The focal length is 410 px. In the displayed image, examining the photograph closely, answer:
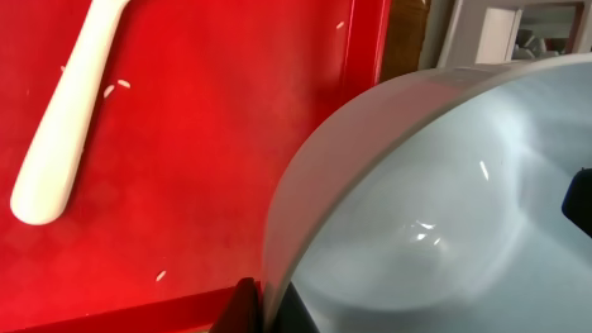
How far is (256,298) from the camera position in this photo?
0.268 feet

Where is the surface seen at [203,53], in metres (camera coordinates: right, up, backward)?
(-0.046, 0.056, -0.199)

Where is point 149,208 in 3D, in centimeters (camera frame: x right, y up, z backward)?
(-7.5, -2.1, -20.7)

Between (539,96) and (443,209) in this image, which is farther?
(443,209)

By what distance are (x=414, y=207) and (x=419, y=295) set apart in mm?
33

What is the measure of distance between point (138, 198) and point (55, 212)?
3.8 centimetres

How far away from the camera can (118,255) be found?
20.5cm

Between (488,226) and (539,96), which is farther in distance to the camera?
(488,226)

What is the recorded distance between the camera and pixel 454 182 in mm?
144

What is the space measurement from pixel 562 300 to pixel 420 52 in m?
0.183

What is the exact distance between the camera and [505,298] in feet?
0.481

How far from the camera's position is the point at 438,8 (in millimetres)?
264

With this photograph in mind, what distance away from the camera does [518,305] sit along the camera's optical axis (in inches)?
5.66

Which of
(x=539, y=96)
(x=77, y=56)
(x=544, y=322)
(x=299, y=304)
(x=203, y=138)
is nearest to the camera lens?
(x=299, y=304)

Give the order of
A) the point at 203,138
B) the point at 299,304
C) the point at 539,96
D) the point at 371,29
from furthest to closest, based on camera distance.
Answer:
the point at 371,29 > the point at 203,138 > the point at 539,96 > the point at 299,304

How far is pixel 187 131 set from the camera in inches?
8.10

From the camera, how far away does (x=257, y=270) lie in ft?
0.836

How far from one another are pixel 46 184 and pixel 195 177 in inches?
2.78

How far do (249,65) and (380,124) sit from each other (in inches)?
5.72

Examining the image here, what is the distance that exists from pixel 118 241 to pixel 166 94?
78 mm

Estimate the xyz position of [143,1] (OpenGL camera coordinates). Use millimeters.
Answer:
(-69, 74, -177)

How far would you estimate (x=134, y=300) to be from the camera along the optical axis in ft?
0.713
